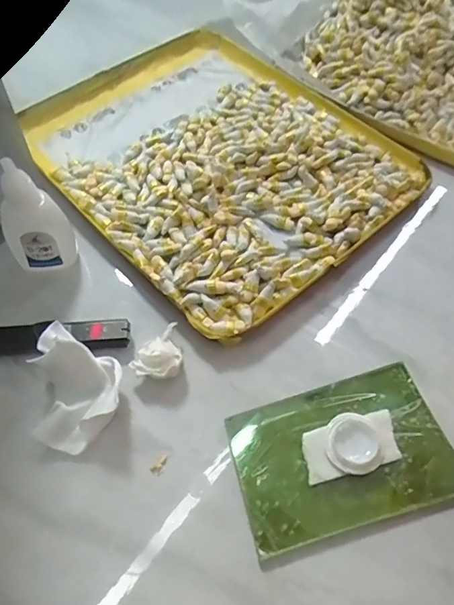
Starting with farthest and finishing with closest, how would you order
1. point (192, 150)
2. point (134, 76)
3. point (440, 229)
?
point (134, 76)
point (192, 150)
point (440, 229)

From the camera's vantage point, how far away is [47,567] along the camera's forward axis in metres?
0.208

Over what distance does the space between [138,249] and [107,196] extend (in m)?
0.054

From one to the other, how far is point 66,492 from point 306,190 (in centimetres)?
22.8

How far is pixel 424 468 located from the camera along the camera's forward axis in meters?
0.230

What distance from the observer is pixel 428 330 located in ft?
0.900

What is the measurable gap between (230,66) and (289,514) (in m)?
0.347

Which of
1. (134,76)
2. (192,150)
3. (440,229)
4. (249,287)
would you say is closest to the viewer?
(249,287)

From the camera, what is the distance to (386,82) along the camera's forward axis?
0.365 metres

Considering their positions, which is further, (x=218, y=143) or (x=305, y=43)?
(x=305, y=43)

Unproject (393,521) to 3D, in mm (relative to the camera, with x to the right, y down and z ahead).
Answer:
(75, 98, 217)

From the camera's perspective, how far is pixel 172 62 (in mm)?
409

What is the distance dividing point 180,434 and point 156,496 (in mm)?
31

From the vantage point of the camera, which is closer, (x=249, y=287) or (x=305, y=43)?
(x=249, y=287)

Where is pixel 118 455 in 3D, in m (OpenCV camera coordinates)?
(-0.053, 0.074, 0.235)

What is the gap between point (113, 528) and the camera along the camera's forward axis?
218 millimetres

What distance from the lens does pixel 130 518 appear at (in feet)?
0.721

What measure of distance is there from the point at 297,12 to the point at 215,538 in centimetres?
40.3

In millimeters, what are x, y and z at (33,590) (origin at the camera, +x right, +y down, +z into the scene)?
(-81, 120, 202)

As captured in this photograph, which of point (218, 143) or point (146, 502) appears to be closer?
point (146, 502)

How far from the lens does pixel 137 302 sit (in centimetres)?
28.3

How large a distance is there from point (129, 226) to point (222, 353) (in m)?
0.102

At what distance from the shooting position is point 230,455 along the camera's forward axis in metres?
0.233
